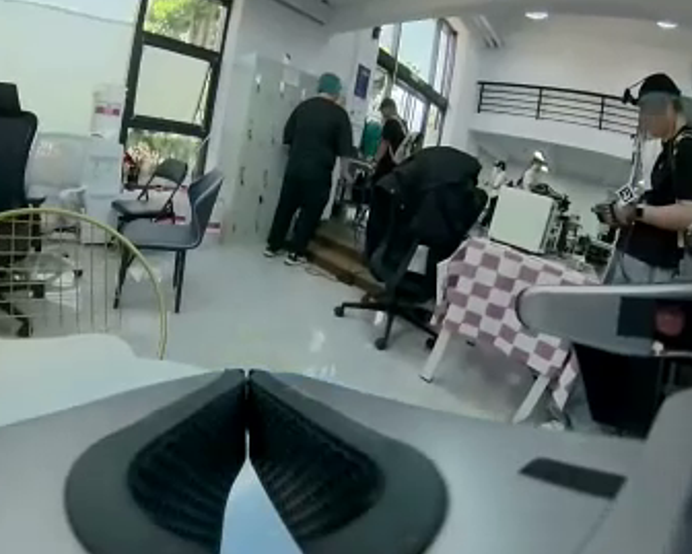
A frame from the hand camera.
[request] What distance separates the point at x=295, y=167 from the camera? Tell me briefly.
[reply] 2.45 metres, roughly.
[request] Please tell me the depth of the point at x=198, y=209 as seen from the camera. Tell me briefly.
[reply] 1.34 metres.
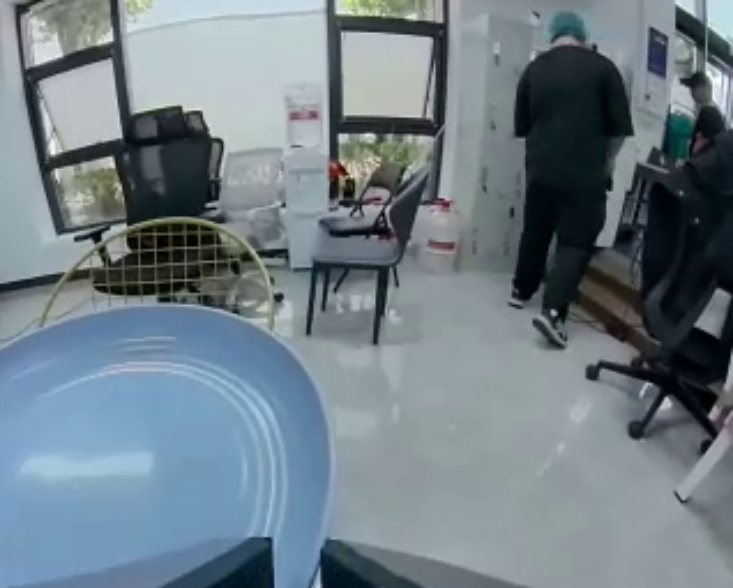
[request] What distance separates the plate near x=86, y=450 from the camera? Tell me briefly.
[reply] 0.13 metres, roughly.
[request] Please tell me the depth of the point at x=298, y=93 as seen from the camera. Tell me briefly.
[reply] 2.23 metres.
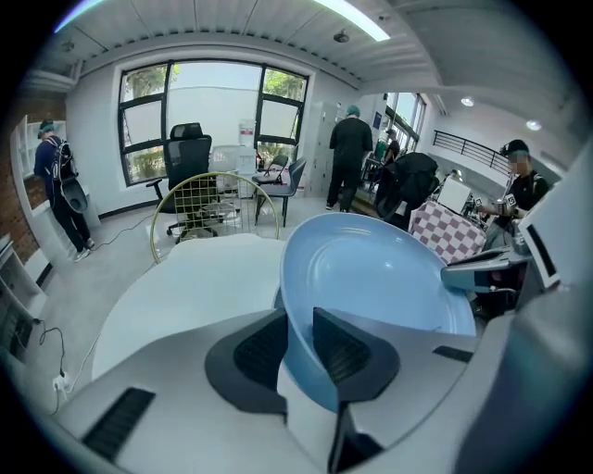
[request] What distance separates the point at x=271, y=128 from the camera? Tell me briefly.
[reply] 2.33 metres, roughly.
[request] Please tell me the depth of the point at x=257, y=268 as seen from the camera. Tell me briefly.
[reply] 0.44 metres.
